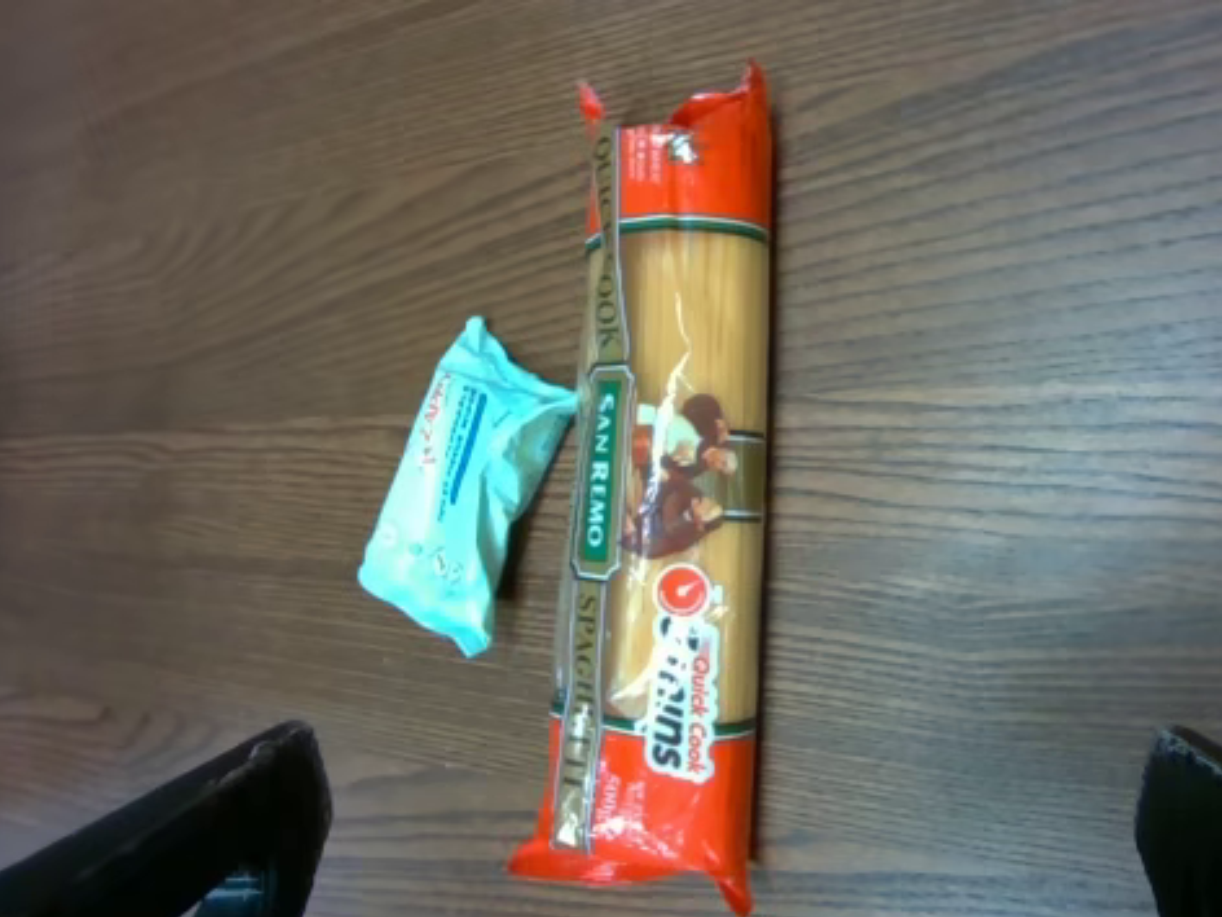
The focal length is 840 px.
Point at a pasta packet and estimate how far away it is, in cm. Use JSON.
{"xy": [645, 812], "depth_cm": 29.5}
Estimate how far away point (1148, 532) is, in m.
0.271
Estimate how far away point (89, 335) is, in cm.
52.9
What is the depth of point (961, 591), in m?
0.294
